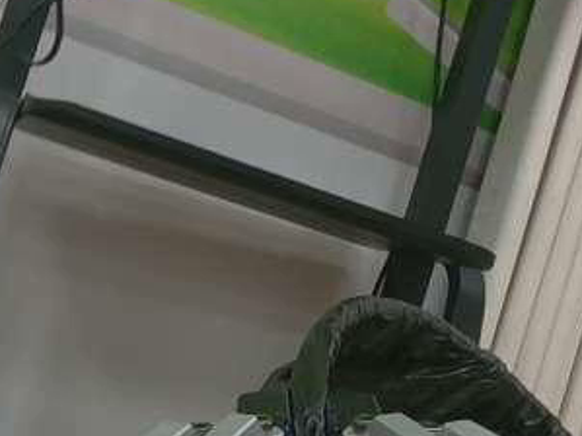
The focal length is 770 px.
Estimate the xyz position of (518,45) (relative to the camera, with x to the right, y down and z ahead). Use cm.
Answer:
(32.3, -24.5, 110.8)

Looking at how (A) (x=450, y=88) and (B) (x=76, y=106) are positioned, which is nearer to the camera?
(B) (x=76, y=106)

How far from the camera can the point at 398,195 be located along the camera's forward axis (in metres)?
1.072

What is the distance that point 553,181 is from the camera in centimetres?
98.6

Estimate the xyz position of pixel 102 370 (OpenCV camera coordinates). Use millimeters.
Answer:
(-235, 190, 944)

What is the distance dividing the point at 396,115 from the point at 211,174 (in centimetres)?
44.8

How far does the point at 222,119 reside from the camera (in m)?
0.978

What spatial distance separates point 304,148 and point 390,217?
0.305 meters

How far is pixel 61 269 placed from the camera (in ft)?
3.016

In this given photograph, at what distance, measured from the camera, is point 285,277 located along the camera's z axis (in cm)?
102.1

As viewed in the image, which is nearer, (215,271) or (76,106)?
(76,106)

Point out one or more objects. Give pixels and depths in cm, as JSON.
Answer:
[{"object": "trash bin", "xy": [468, 370], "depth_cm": 31.2}]

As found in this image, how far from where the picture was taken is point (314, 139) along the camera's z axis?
1.022 meters

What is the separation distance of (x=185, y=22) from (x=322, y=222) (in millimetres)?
328

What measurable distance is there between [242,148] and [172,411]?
13.69 inches

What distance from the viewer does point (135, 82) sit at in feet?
3.073

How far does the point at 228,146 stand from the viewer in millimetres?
980

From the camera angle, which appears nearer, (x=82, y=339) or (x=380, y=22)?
(x=82, y=339)
